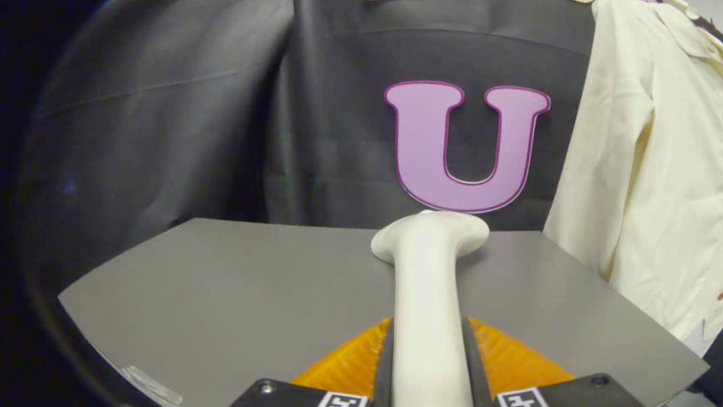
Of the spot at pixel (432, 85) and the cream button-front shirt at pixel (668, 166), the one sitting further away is the spot at pixel (432, 85).
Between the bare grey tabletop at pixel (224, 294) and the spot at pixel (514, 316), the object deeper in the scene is the bare grey tabletop at pixel (224, 294).
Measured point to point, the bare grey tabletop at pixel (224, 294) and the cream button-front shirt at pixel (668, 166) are 40.0 centimeters apart.
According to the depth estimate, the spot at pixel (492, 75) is 43.8 centimeters from the camera.
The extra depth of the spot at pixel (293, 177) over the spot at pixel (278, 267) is 28.3 centimeters.
